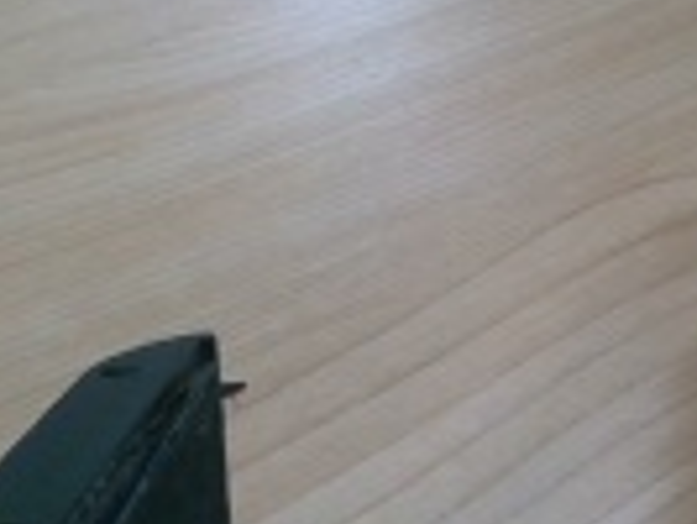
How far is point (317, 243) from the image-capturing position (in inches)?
9.28

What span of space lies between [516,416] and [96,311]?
3.25 inches

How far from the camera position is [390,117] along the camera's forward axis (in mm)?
262

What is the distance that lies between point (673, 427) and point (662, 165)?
2.81 inches

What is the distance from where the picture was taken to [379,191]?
246 millimetres

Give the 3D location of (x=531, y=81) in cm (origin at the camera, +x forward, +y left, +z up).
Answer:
(27.2, -4.4, 4.3)

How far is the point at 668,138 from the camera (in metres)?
0.26

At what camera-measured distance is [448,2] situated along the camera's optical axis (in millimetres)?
292

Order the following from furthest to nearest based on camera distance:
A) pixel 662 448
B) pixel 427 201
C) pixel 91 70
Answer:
pixel 91 70 → pixel 427 201 → pixel 662 448

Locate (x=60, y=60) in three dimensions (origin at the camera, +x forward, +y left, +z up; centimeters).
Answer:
(27.2, 6.5, 4.6)

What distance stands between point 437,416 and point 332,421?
0.02 metres

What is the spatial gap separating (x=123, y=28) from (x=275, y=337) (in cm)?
10.0

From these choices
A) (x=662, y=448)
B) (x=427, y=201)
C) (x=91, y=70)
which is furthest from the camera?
(x=91, y=70)

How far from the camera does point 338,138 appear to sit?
0.26 metres

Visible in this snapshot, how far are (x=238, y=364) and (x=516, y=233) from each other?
66 millimetres

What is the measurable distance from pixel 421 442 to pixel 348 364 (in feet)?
0.07

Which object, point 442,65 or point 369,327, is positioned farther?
point 442,65

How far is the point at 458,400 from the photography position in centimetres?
21.0

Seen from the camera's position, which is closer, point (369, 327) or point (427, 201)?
point (369, 327)

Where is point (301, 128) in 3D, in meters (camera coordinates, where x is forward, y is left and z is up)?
(0.259, 0.010, 0.030)

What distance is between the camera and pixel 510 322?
0.22 meters

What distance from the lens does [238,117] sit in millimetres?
261

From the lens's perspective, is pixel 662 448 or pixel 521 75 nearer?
pixel 662 448
